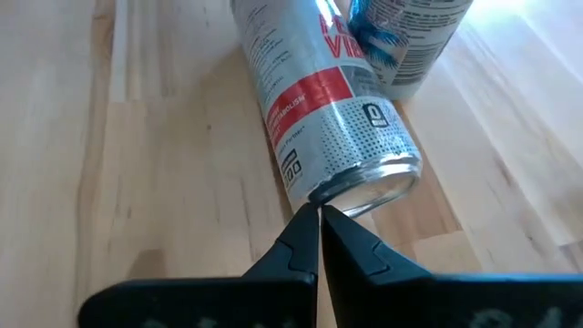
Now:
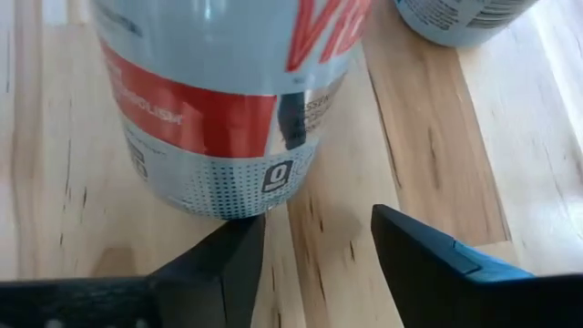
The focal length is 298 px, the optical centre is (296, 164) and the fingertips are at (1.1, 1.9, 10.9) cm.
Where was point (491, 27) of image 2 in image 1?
[410, 84]
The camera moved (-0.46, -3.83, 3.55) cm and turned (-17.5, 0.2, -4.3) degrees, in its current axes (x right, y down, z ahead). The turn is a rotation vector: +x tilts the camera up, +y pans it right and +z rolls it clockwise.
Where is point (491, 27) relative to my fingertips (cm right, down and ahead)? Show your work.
In image 1: (410, 84)
Lens distortion: small
Corrected for the turn = (410, 84) rotated by (17.5, -0.2, 4.3) degrees = (435, -15)
Parallax in x = 435 - 491 = -56 px
Pixels from centre = 435 - 296 = 139 px
Depth = (focal length * move right - pixels from centre * move ahead) / parallax = (298 * (-0.46) - 139 * 3.55) / (-56) = (-137.08 - 493.45) / (-56) = -630.53 / (-56) = 11.3 cm
Right of the camera = (x - centre x) * depth / focal length = (491 - 296) * 11.3 / 298 = 7.4 cm
Down from the camera = (y - centre y) * depth / focal length = (27 - 164) * 11.3 / 298 = -5.2 cm
From the fingertips = (right, down, depth) - fingertips = (7.4, -5.2, 11.3) - (1.1, 1.9, 10.9) = (6.3, -7.1, 0.4) cm
Would the fingertips close on that exact spot? no
